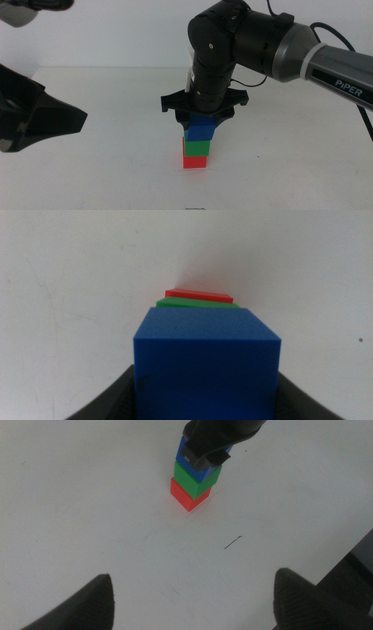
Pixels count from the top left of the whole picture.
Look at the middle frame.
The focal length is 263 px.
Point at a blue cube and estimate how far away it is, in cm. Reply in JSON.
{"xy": [205, 362], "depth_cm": 8.5}
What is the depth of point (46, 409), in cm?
24.9
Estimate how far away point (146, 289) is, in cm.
23.7
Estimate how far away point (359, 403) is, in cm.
23.7
